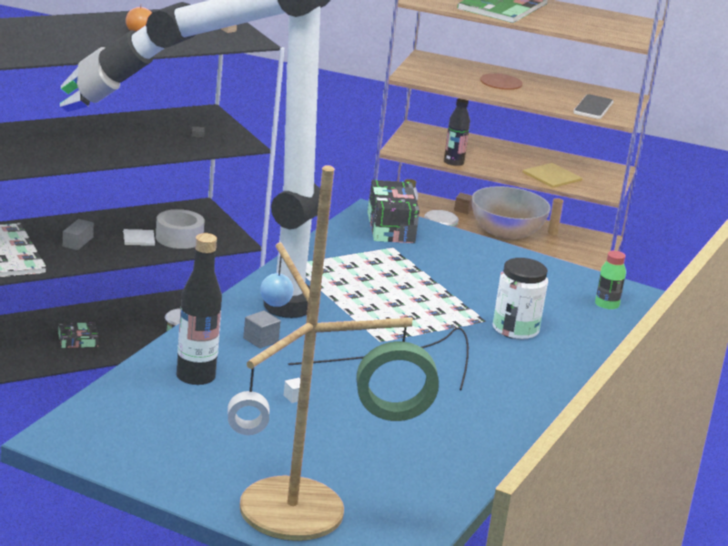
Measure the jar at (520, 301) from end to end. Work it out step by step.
Actual size ≈ 13.3 cm
Opposite edges: (514, 339), (527, 259)
Size in pixels = sqrt((527 - 514)^2 + (339 - 259)^2) = 81 px
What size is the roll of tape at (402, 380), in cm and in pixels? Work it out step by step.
Actual size ≈ 10.4 cm
Opposite edges: (357, 387), (437, 375)
Size in pixels = sqrt((437 - 357)^2 + (387 - 375)^2) = 81 px
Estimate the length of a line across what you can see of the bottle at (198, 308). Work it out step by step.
Actual size ≈ 5.8 cm
Opposite edges: (181, 307), (220, 310)
Size in pixels = sqrt((220 - 181)^2 + (310 - 307)^2) = 39 px
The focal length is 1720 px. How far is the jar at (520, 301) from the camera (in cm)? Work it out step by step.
Depth = focal length * actual size / size in pixels = 1720 * 13.3 / 81 = 282.4 cm
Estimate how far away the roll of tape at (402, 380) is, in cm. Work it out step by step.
Depth = focal length * actual size / size in pixels = 1720 * 10.4 / 81 = 220.8 cm
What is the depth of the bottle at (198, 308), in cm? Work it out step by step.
Depth = focal length * actual size / size in pixels = 1720 * 5.8 / 39 = 255.8 cm
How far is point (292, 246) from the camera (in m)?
2.765
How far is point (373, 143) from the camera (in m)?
5.305
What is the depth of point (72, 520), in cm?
334.2
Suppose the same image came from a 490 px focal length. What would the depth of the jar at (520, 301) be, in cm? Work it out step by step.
Depth = focal length * actual size / size in pixels = 490 * 13.3 / 81 = 80.5 cm
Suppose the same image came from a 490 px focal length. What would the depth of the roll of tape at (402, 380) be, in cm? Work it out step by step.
Depth = focal length * actual size / size in pixels = 490 * 10.4 / 81 = 62.9 cm
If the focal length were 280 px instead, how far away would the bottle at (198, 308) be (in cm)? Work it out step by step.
Depth = focal length * actual size / size in pixels = 280 * 5.8 / 39 = 41.6 cm
